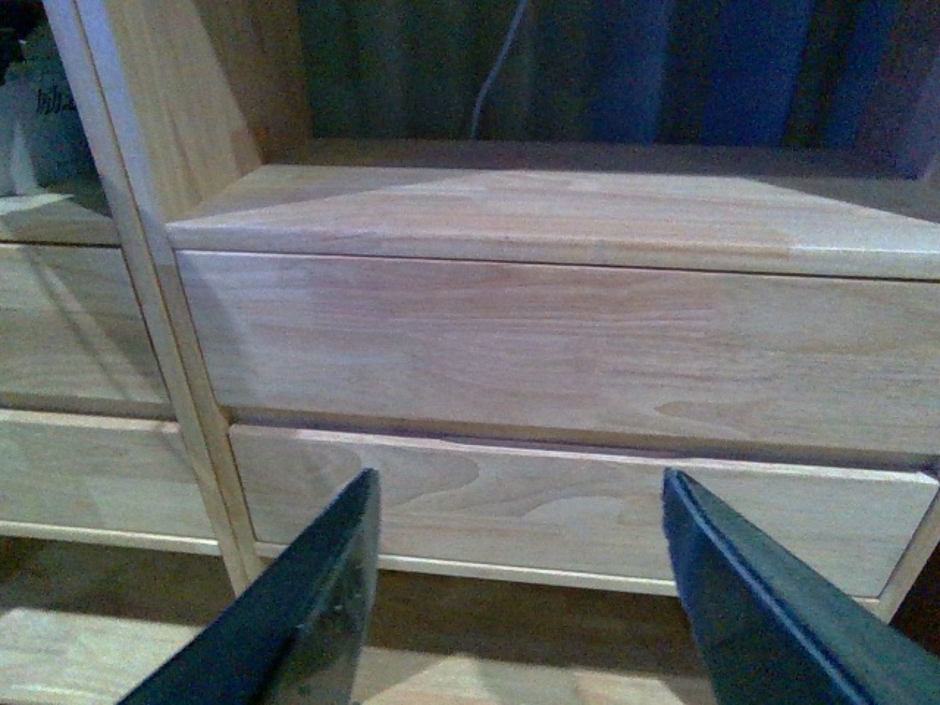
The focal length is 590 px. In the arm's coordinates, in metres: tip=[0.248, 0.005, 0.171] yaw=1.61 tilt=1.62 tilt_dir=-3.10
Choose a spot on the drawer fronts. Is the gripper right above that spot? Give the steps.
Drawer fronts: at (558, 345)
Going straight down, the gripper lands at: (514, 700)
Gap right in the image ≈ 0.048 m
Gap up in the image ≈ 0.276 m
Image right, in the arm's axes = (cos(yaw), sin(yaw)) = (cos(1.61), sin(1.61)) = (-0.039, 0.999)
Image up, in the arm's axes = (-sin(yaw), cos(yaw)) = (-0.999, -0.039)
Move = gap right × image right + gap up × image up = 0.048 × (-0.039, 0.999) + 0.276 × (-0.999, -0.039) = (-0.278, 0.037) m
Target = tip + move = (0.248, 0.005) + (-0.278, 0.037) = (-0.030, 0.042) m
Length of the move = √((-0.278)² + 0.037²) = 0.280 m
Lined up (within 0.02 m)? 0.280 ≥ 0.02, so no
